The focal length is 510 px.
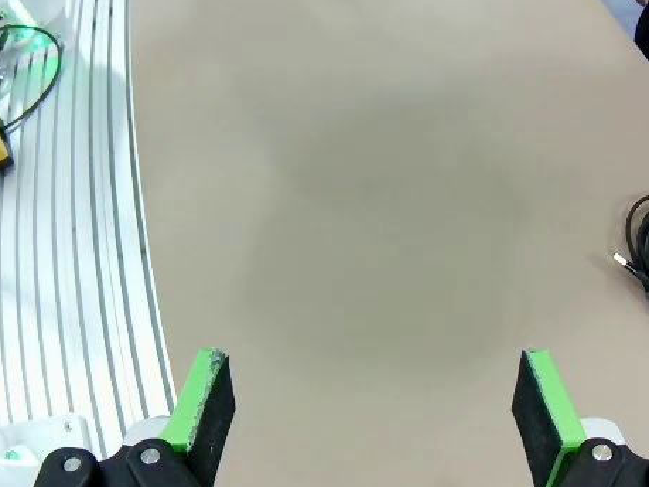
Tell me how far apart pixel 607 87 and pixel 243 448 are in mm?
520

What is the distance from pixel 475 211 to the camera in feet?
1.419

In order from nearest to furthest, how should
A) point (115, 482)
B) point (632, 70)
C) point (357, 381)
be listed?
point (115, 482) → point (357, 381) → point (632, 70)

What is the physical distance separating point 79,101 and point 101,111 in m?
0.049

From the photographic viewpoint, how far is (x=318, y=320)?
39.7 cm

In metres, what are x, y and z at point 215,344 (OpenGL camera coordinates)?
(-0.086, -0.079, -0.390)

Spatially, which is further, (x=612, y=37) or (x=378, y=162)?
(x=612, y=37)

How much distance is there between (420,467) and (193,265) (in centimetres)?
24.3

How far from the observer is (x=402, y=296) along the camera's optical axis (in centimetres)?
40.3

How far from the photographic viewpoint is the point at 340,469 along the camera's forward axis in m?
0.351

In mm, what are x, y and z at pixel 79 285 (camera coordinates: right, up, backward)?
(-296, -51, -567)

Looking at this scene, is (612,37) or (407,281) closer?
(407,281)

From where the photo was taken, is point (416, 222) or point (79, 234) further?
point (79, 234)

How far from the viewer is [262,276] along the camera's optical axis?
1.354ft

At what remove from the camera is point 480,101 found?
482 mm

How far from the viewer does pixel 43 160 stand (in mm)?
643

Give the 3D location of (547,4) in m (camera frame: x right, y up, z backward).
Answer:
(0.278, 0.301, -0.548)

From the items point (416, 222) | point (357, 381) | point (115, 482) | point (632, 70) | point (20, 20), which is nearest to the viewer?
point (115, 482)

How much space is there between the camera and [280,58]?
50.8cm

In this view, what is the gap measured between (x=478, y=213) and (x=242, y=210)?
206 millimetres

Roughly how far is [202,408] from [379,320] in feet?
0.973

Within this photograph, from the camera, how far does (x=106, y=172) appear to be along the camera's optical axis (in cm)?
63.1

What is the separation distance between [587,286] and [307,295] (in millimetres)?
242
